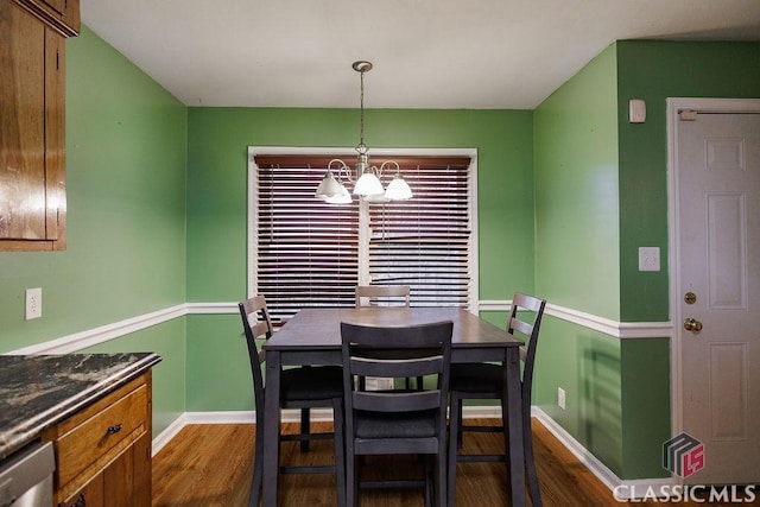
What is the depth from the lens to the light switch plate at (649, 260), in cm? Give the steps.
Edges: (649, 246), (649, 272)
Actual size parallel to the image plane ≈ 13.8 cm
Size in the image = 272 − 246 = 26 px
Focal length ≈ 390 px
Depth = focal length × actual size / size in the image = 390 × 13.8 / 26 = 207.0 cm
